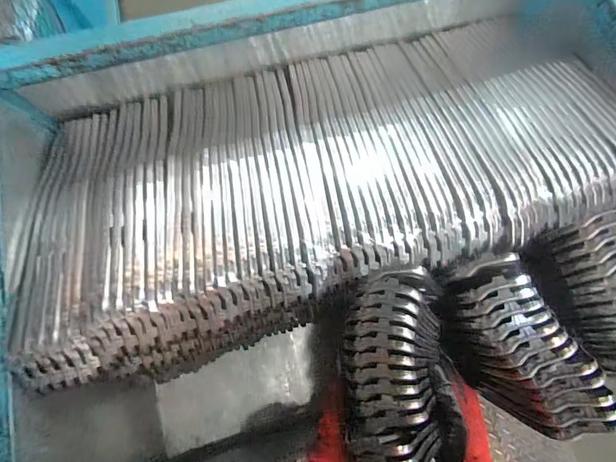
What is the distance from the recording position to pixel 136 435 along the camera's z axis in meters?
0.757

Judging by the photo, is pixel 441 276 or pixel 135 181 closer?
pixel 441 276

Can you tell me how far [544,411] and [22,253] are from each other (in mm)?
663

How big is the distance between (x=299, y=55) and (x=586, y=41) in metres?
0.493

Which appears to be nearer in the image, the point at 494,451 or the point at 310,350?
the point at 310,350

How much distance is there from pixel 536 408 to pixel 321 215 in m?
0.335

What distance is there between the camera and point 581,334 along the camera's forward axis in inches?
17.90

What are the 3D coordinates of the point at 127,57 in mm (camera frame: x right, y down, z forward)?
(-257, -252, 558)

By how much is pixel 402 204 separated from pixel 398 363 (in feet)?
0.694

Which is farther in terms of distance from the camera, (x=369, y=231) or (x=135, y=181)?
(x=135, y=181)

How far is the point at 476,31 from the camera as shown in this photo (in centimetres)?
70.7

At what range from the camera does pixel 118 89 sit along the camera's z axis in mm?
676

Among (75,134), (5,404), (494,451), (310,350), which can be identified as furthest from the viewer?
(494,451)

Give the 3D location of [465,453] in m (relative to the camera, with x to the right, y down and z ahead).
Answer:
(0.167, 0.232, 0.397)

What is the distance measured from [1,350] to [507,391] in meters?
0.594

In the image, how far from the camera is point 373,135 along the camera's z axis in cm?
57.3

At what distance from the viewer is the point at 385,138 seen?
1.861ft

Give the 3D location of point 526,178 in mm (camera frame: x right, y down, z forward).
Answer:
(308, -75, 498)

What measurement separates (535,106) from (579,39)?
0.151 meters

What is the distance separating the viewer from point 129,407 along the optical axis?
754 millimetres

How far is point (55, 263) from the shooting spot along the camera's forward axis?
0.526m

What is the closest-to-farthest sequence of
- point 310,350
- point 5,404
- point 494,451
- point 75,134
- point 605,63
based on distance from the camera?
1. point 5,404
2. point 605,63
3. point 75,134
4. point 310,350
5. point 494,451

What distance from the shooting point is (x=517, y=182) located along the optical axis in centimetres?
49.7
